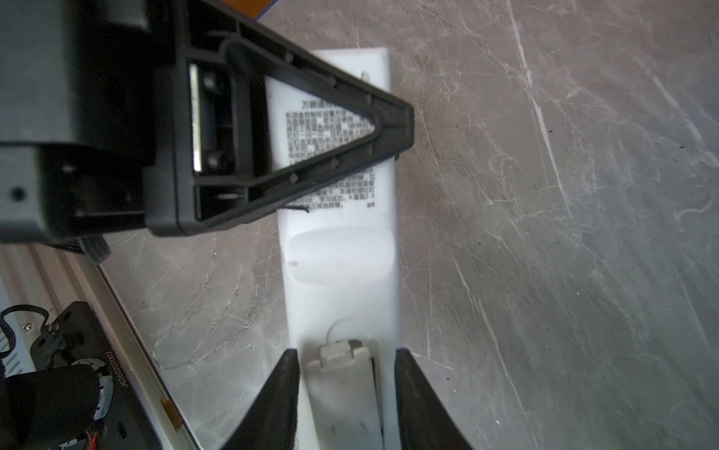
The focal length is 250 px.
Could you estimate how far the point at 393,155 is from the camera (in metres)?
0.09

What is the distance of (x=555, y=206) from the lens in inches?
9.59

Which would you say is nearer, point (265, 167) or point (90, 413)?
point (265, 167)

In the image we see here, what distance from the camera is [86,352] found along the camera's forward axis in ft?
0.90

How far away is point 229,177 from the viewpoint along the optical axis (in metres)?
0.08

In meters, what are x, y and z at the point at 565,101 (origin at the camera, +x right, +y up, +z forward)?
(0.234, 0.118, 0.274)

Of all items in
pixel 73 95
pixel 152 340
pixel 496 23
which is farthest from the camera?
pixel 496 23

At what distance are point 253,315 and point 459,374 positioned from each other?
0.20 meters

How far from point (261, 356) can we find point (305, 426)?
170 mm

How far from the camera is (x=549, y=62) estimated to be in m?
0.29

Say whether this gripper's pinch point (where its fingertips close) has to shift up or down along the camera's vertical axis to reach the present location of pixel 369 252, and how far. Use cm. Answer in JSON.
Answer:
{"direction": "up", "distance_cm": 3.8}

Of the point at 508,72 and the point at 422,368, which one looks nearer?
the point at 422,368

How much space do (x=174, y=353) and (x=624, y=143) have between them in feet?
1.64

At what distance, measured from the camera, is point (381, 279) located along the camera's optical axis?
0.10 meters

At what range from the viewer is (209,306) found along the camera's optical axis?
27.3cm

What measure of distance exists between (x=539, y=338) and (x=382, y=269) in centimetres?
20.1

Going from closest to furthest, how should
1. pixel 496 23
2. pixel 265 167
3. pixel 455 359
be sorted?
1. pixel 265 167
2. pixel 455 359
3. pixel 496 23

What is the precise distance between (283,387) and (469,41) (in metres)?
0.40

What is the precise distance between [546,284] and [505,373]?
3.21 inches

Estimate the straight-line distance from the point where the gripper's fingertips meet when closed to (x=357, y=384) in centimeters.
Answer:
1.3

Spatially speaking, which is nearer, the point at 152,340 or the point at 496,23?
the point at 152,340

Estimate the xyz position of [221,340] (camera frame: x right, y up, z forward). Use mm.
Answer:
(-133, -118, 260)

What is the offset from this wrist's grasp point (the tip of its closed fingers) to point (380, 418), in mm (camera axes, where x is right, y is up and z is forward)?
(13, -26, 8)

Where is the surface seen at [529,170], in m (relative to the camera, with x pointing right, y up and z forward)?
(0.183, 0.045, 0.258)

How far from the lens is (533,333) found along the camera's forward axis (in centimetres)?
21.6

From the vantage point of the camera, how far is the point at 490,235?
0.25 metres

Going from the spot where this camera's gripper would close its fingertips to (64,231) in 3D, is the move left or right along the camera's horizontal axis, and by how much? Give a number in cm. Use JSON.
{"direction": "left", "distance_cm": 6.1}
